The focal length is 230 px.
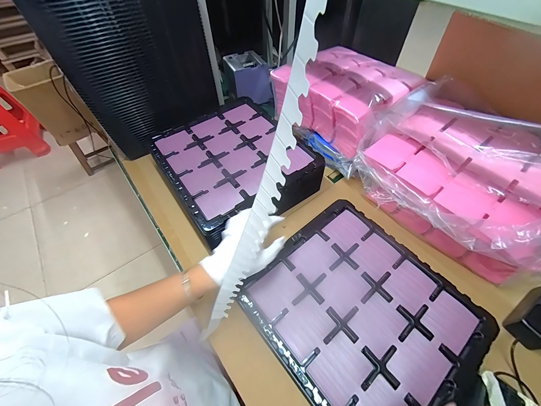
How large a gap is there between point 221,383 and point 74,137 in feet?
5.47

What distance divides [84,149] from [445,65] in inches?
83.93

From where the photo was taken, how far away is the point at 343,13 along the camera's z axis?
758 millimetres

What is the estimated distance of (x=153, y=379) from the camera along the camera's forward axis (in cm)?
26.8

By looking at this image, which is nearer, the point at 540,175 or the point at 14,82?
the point at 540,175

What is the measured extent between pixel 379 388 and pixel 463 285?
0.869 ft

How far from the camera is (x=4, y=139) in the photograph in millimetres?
1600

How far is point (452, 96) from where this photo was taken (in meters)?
0.61

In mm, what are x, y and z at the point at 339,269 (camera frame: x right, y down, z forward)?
(143, 138, 483)

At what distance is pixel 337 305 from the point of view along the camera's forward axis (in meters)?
0.44

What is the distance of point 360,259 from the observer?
49.5 centimetres

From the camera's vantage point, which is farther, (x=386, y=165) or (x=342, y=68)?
(x=342, y=68)

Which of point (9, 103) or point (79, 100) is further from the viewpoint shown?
point (9, 103)

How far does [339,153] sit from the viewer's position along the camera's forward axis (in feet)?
2.05

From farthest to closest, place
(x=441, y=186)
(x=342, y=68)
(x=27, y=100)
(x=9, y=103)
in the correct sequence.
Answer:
(x=9, y=103) → (x=27, y=100) → (x=342, y=68) → (x=441, y=186)

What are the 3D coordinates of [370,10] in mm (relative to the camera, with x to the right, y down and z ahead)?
(322, -618, 746)

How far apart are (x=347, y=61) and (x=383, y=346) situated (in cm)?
69.0

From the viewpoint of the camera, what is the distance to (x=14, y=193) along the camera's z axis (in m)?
1.53

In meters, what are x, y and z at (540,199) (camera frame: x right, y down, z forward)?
(0.435, -0.005, 0.375)

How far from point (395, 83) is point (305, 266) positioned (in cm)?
49.5

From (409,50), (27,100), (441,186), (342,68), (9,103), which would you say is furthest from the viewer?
(9,103)

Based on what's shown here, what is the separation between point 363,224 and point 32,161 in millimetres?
2264

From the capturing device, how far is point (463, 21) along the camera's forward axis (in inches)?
19.07
